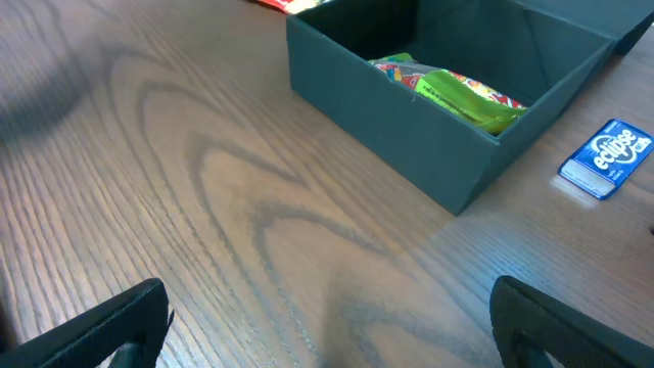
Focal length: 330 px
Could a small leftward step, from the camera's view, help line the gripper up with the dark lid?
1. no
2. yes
1
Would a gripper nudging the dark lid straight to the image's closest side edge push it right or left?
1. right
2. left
1
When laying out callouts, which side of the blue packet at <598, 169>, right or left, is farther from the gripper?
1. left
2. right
2
